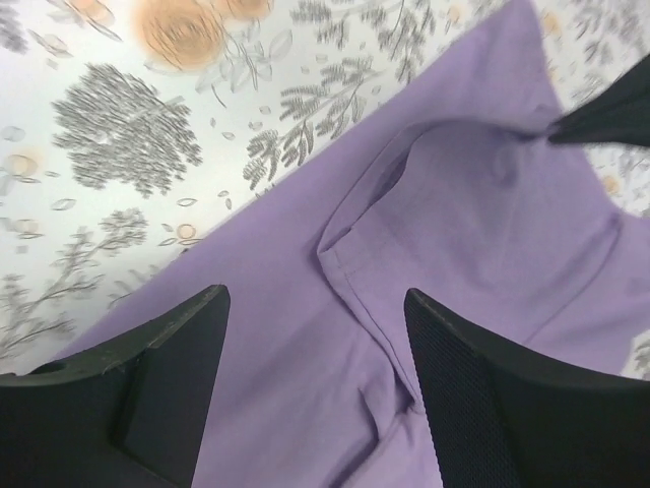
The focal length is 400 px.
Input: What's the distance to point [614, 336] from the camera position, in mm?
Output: 294 mm
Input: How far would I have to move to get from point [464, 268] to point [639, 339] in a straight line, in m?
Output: 0.178 m
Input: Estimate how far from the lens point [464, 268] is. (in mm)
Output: 247 mm
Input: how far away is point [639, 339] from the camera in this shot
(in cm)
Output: 30.5 cm
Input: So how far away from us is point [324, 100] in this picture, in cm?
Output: 22.2 cm
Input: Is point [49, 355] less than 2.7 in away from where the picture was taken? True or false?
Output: False
